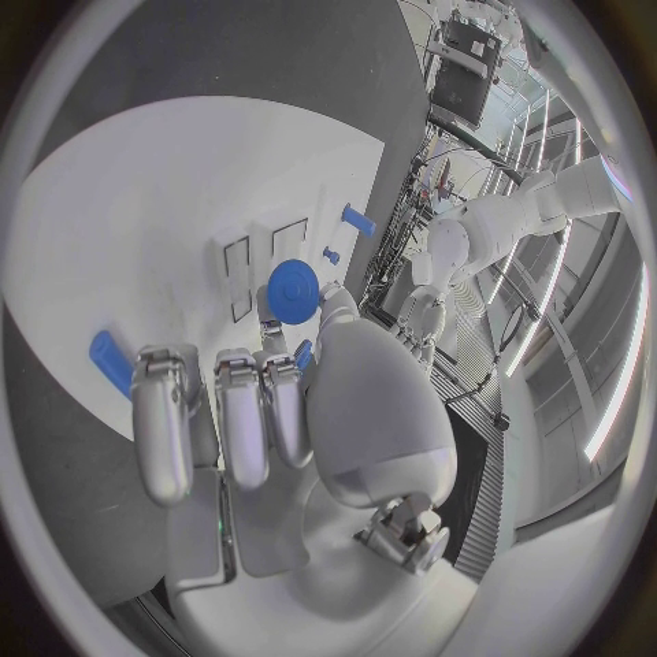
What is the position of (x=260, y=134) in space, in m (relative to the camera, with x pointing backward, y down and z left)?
(-0.085, -0.094, 0.037)

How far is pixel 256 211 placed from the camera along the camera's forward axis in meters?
0.114

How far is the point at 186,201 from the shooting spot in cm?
7.1

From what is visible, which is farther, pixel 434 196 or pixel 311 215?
pixel 434 196

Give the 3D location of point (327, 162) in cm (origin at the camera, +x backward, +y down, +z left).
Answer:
(-14.7, -12.5, -0.5)

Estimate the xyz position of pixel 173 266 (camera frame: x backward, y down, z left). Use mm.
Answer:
(-81, -27, 83)

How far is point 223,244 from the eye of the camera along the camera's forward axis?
4.10 inches

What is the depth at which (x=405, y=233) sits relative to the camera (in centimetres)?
66.6

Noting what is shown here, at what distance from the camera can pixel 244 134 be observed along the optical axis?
77 mm

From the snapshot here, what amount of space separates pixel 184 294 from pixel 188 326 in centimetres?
2.1

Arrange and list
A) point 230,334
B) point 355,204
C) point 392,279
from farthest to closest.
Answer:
1. point 392,279
2. point 355,204
3. point 230,334

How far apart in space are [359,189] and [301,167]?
13.7 centimetres

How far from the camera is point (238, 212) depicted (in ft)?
0.337

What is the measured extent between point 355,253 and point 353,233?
7.8 cm

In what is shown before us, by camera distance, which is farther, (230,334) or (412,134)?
(412,134)

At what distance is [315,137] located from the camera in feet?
0.392

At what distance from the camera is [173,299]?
0.089m

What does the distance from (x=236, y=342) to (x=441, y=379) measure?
3.975 feet

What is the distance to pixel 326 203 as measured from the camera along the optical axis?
18.1 cm

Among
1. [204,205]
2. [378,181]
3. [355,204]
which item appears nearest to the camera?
[204,205]

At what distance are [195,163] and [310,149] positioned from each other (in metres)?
0.093

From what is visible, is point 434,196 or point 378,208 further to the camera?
point 434,196

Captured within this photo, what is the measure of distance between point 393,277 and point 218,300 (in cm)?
87.6
